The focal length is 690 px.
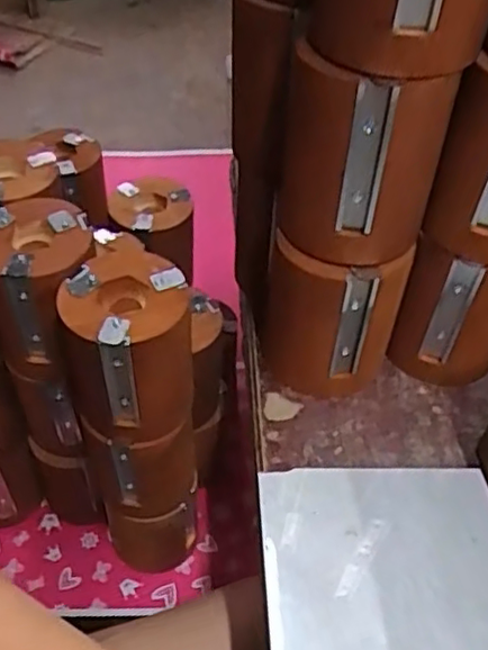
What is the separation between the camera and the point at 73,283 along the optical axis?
0.421 m

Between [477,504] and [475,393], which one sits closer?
[477,504]

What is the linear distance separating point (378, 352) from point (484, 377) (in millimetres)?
87

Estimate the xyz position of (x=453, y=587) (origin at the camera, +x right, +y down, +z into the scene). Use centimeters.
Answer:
(10.8, 13.6, 35.9)

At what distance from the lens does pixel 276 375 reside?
0.459 m

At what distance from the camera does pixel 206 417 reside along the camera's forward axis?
0.592 metres

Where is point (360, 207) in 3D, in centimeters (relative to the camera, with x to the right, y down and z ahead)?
(6.0, -6.0, 37.1)

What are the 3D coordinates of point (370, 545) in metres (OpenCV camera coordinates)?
(0.067, 0.117, 0.367)

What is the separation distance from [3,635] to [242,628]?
239 millimetres

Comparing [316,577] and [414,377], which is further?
[414,377]

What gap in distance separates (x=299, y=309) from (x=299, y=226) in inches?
2.19

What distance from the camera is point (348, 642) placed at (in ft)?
1.091

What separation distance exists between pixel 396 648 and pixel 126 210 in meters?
0.454

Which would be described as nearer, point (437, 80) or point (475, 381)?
point (437, 80)

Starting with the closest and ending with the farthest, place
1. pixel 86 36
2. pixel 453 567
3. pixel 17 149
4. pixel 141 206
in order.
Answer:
pixel 453 567, pixel 17 149, pixel 141 206, pixel 86 36

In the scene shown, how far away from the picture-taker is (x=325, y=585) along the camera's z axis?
350 mm

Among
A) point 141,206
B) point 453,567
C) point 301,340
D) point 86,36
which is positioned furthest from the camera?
point 86,36

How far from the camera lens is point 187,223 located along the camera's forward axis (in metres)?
0.645

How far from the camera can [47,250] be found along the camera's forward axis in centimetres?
44.5

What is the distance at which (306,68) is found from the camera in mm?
353

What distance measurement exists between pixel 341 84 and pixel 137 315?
16.9 centimetres

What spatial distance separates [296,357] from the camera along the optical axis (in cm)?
44.0

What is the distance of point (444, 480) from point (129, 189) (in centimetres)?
41.1
